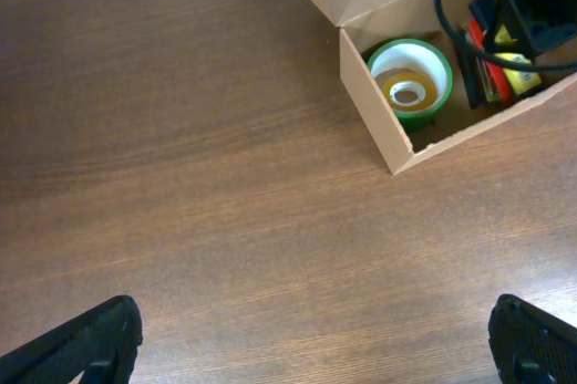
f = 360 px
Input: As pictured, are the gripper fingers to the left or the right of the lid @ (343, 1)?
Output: left
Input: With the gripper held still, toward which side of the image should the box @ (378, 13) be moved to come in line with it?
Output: left
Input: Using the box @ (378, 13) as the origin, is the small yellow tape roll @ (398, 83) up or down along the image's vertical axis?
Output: down
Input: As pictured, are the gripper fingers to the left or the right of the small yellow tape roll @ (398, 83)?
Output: left
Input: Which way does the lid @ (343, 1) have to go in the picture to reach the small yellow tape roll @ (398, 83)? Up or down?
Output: down
